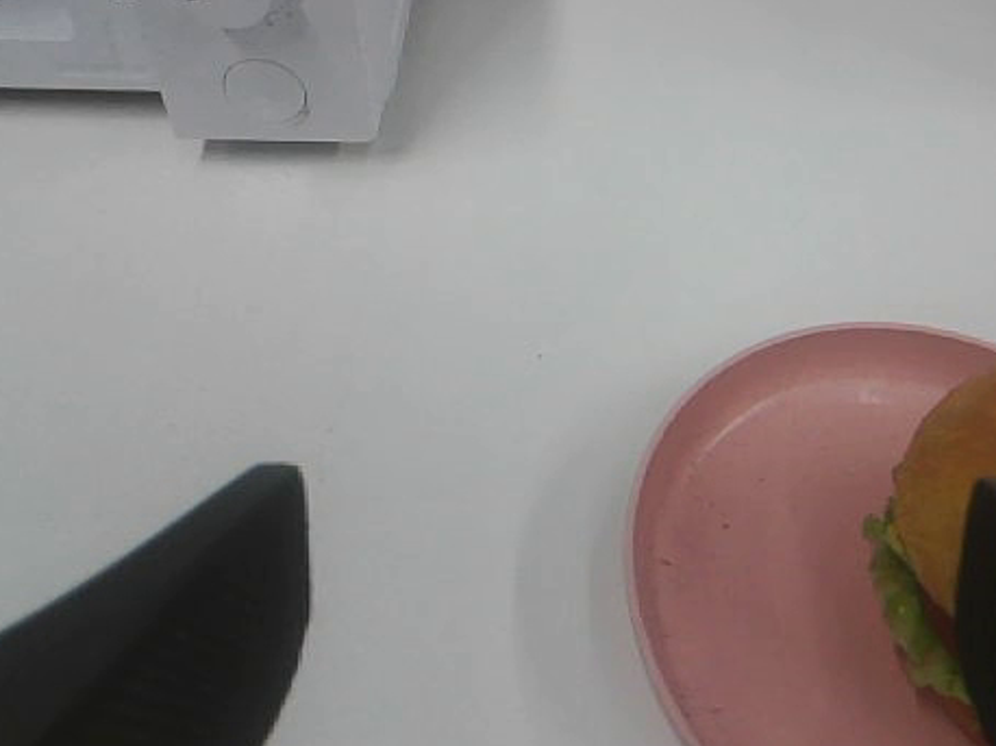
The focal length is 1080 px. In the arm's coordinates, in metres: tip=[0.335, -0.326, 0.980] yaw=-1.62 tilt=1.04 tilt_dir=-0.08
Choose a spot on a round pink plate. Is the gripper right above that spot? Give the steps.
Round pink plate: at (755, 568)
Where the gripper would land: below the image
Error right in the image: about 0.056 m
Error up in the image: about 0.098 m
Image right, in the arm's axes = (cos(yaw), sin(yaw)) = (cos(-1.62), sin(-1.62)) = (-0.049, -0.999)
Image up, in the arm's axes = (-sin(yaw), cos(yaw)) = (0.999, -0.049)
Move = error right * image right + error up * image up = 0.056 * (-0.049, -0.999) + 0.098 * (0.999, -0.049) = (0.095, -0.061) m
Goal = tip + move = (0.335, -0.326) + (0.095, -0.061) = (0.430, -0.387) m
Length of the move = sqrt(0.095^2 + (-0.061)^2) = 0.113 m
Lined up (within 0.02 m)? 0.113 >= 0.02, so no
